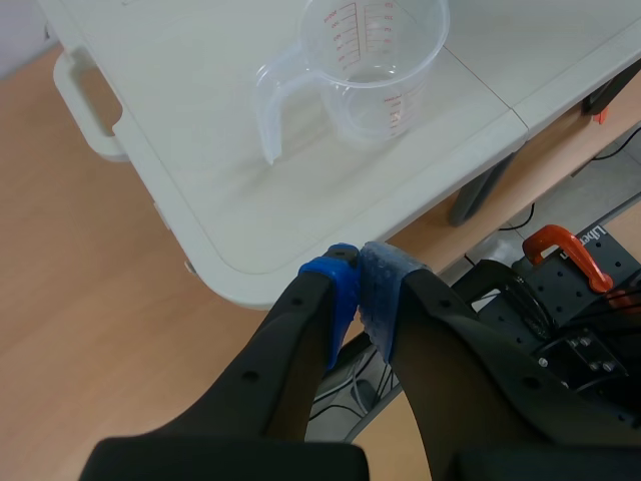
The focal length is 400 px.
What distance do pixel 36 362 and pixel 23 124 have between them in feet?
1.27

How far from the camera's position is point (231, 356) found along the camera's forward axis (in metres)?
0.50

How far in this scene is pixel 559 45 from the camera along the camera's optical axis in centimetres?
31.6

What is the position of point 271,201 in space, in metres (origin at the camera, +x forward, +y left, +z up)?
(0.304, 0.040, 0.035)

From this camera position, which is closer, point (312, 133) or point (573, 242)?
point (312, 133)

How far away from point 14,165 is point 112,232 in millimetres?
218

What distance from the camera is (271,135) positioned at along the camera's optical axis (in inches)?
11.09

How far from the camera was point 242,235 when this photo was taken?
29.6 cm

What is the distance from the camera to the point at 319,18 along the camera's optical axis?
26.2 centimetres

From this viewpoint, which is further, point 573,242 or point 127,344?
point 127,344

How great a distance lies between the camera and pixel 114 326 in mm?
524

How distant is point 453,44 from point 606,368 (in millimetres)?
357

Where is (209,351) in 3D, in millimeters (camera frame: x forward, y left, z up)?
(504, 146, -132)

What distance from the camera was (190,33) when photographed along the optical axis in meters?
0.36

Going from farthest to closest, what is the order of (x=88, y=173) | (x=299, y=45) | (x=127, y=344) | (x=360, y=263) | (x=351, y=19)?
(x=88, y=173) → (x=127, y=344) → (x=351, y=19) → (x=299, y=45) → (x=360, y=263)

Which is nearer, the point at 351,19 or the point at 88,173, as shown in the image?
the point at 351,19

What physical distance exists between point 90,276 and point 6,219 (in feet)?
0.57

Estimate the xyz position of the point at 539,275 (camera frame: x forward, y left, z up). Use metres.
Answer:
(0.465, -0.256, -0.032)

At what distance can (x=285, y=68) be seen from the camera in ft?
0.81

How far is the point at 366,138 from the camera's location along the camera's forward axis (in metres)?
0.31

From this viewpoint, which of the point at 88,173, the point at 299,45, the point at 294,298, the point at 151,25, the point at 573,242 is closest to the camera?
the point at 294,298

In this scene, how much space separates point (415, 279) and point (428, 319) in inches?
0.63

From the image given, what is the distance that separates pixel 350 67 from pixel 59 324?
50.4 centimetres
